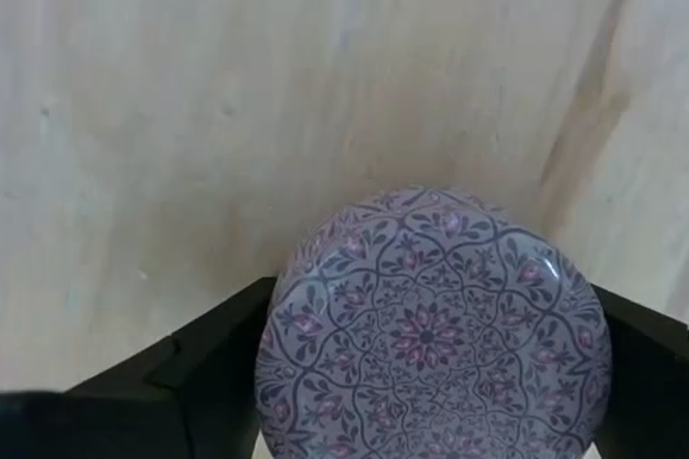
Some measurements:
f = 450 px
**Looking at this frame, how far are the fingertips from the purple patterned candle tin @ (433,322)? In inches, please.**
1.5 in in a straight line.

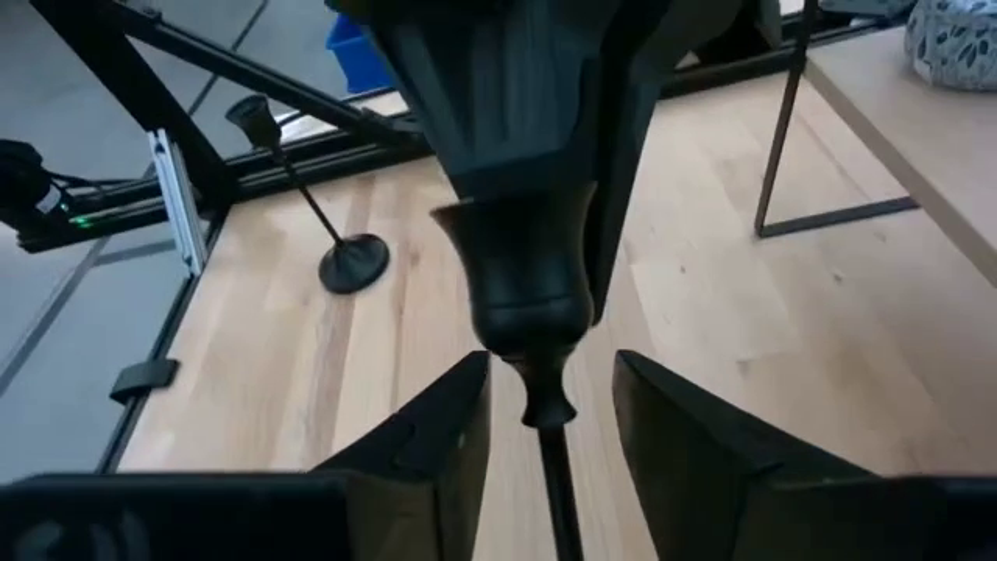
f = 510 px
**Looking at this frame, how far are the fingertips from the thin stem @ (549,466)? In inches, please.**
0.8 in in a straight line.

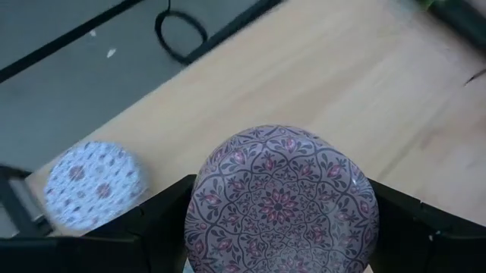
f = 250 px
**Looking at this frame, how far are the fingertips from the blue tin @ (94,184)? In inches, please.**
4.9 in in a straight line.

